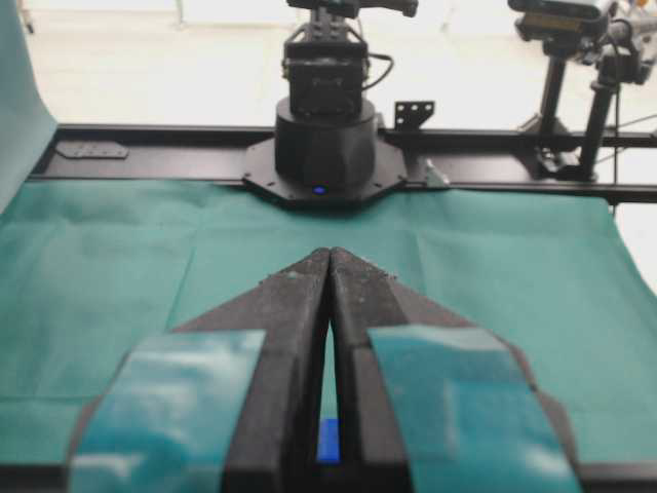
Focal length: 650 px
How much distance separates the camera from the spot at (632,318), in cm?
60.5 cm.
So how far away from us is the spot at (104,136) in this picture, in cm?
Close to 92.6 cm.
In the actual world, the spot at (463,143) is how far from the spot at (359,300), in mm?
Somewhere around 834 mm.
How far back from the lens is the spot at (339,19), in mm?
It's roughly 747 mm from the lens.
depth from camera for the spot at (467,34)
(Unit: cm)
I'd say 364.8 cm.
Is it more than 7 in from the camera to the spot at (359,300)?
no
